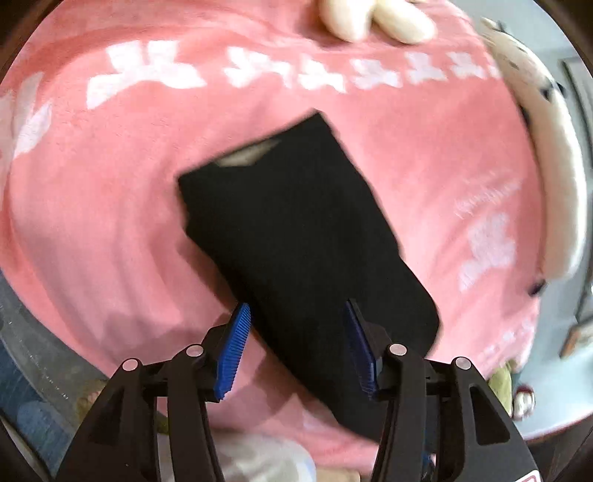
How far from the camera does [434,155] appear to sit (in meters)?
0.436

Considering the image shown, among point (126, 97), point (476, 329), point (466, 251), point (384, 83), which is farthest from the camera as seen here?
point (476, 329)

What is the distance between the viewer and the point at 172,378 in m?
0.060

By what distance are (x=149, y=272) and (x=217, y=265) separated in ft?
0.164

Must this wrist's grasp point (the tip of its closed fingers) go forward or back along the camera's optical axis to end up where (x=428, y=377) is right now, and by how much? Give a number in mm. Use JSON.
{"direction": "back", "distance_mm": 65}

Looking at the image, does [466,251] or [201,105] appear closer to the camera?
[201,105]

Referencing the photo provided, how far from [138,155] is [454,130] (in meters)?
0.621

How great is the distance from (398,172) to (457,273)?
38.3cm

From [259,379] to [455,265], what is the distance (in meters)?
0.623

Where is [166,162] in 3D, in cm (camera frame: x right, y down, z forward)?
(-9.5, -6.3, 14.1)

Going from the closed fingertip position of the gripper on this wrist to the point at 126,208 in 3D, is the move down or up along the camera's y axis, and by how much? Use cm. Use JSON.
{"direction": "up", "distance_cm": 6.2}

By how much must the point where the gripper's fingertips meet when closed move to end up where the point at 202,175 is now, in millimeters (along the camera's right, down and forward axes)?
(-65, -84, 12)

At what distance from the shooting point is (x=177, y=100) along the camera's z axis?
0.151 m

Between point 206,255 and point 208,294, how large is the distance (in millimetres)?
28

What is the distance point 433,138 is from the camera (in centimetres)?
42.2

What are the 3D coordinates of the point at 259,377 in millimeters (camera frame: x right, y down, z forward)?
(-32, 110, 173)

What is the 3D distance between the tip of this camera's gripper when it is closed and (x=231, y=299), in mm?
56

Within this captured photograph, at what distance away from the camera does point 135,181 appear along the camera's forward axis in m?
0.127

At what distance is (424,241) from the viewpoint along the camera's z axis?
1.592 ft

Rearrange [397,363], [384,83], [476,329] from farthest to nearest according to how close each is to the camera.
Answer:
1. [476,329]
2. [384,83]
3. [397,363]

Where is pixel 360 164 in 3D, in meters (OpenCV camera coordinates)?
(0.106, -0.140, 0.360)

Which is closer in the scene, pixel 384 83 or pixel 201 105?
pixel 201 105

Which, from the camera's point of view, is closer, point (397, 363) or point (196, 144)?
point (397, 363)

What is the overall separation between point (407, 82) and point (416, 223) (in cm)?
33.5

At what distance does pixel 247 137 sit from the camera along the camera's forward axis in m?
0.195

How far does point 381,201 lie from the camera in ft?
1.254

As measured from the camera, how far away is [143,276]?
13.4cm
